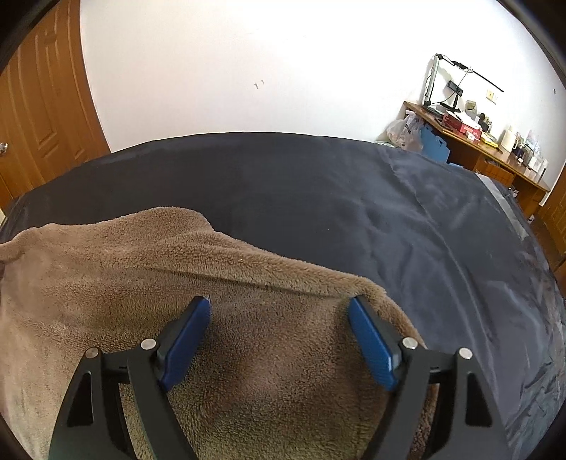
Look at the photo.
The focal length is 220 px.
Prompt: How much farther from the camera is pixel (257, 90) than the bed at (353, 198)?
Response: 80 centimetres

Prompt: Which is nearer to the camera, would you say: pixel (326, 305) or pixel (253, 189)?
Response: pixel (326, 305)

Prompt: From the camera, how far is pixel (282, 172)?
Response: 20 centimetres

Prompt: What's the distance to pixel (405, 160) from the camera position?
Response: 23 centimetres

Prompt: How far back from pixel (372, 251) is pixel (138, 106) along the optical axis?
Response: 81 centimetres

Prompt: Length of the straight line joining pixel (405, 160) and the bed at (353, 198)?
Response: 12 centimetres

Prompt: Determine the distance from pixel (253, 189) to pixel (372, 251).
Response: 11 centimetres

